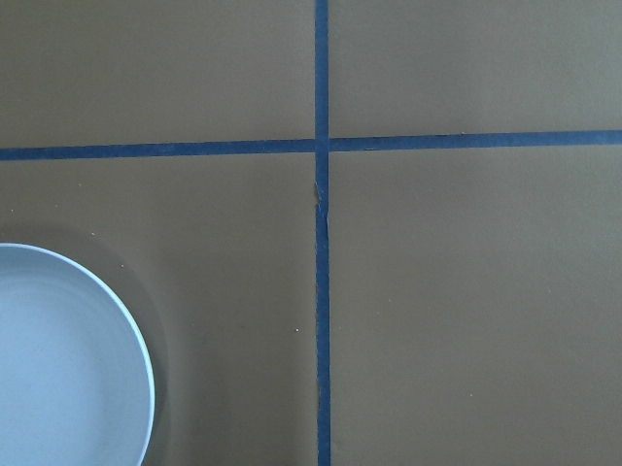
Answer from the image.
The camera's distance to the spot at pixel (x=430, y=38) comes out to 0.336 m.
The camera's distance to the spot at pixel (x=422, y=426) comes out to 0.337 m.
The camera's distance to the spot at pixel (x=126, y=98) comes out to 0.355 m.
